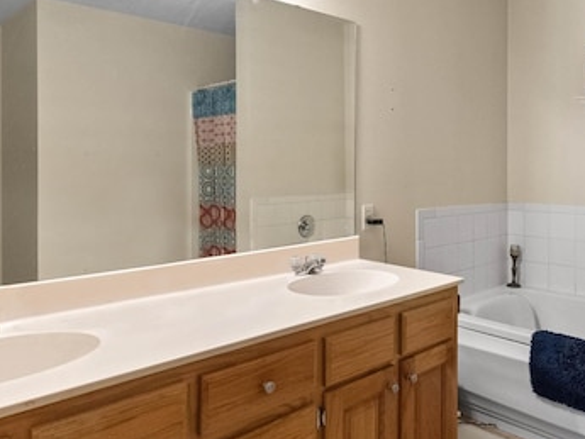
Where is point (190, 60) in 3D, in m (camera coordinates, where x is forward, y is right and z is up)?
(1.85, -0.33, 0.54)

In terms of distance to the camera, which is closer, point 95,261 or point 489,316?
point 95,261

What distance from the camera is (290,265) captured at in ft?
6.75

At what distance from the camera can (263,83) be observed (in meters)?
2.05

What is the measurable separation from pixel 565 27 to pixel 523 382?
2.03 m

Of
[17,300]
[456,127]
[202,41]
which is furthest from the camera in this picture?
[456,127]

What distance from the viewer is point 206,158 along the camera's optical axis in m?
1.89

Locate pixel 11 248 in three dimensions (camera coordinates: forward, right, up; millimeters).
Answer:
(1542, -748, -79)

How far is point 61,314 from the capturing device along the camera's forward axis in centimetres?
156

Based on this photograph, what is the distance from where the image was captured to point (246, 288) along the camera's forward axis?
1.82 m

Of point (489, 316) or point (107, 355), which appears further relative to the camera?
point (489, 316)

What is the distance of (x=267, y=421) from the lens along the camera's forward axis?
1315mm

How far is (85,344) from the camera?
136 centimetres

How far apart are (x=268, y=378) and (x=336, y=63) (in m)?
1.47

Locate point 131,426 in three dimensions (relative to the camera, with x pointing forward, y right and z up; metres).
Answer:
(1.10, -0.32, -0.42)

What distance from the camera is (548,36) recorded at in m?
2.95

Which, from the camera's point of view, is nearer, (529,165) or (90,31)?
(90,31)

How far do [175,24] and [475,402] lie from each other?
2.15 metres

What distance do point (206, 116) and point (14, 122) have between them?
22.5 inches

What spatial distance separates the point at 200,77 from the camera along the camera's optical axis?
1.87 meters

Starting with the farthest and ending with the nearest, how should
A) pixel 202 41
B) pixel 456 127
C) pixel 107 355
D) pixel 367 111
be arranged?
pixel 456 127
pixel 367 111
pixel 202 41
pixel 107 355

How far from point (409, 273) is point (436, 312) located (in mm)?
245

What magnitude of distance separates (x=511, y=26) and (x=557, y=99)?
1.86 ft
